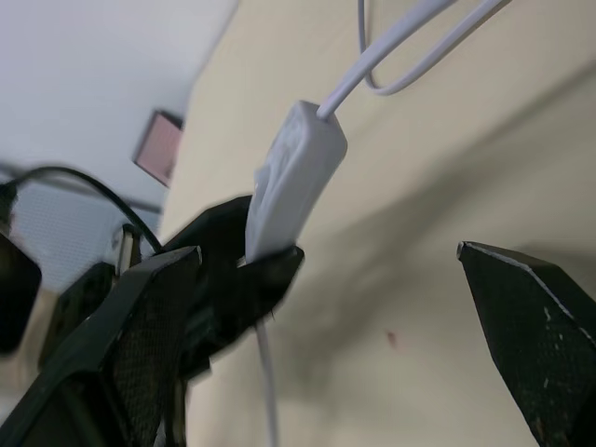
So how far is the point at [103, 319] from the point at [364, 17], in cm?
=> 23.5 centimeters
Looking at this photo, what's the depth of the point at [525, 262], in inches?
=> 2.9 inches
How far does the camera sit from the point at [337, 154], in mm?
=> 102 millimeters
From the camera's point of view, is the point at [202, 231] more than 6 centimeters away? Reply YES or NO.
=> YES
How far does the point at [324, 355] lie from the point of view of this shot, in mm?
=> 176 millimeters
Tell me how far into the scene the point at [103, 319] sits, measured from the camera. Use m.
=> 0.062 meters
